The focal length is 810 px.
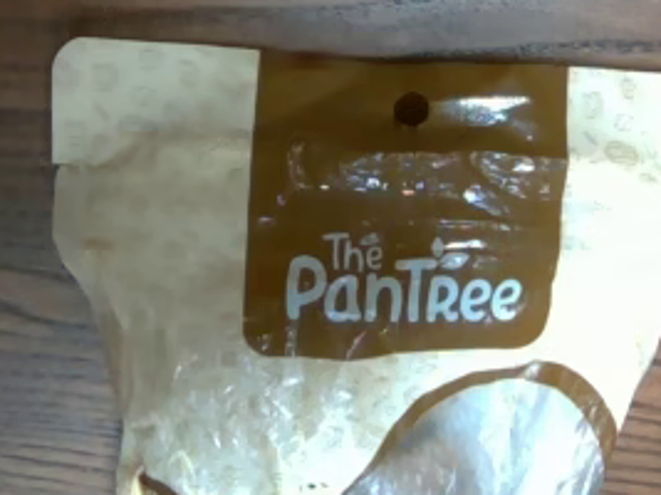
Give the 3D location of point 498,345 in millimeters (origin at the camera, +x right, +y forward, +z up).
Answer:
(39, 187, -22)

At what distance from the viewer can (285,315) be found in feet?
0.574

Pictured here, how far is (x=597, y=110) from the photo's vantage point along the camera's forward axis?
0.177m

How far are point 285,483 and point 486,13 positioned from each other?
11.8 cm

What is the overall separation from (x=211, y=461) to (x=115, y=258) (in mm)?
52

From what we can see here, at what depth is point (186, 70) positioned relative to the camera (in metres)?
0.172

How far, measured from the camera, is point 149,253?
17.5cm

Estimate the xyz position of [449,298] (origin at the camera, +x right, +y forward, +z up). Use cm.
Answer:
(2.6, 17.8, -1.1)

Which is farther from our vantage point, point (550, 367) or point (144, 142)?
point (550, 367)

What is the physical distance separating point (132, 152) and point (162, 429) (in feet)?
0.209

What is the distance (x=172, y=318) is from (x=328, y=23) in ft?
0.244

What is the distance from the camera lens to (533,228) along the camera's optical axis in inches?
6.98

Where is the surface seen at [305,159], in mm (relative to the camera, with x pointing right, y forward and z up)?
(-5, 170, 19)

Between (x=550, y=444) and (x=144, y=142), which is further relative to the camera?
(x=550, y=444)

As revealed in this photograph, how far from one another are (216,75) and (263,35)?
0.017 m

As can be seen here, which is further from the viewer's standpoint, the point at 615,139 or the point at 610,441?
the point at 610,441

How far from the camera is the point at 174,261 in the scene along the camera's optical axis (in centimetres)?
17.4

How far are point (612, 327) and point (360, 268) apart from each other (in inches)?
2.67

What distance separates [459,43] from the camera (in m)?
0.184

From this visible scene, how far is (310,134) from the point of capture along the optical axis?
17.1cm

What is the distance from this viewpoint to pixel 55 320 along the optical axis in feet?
0.682
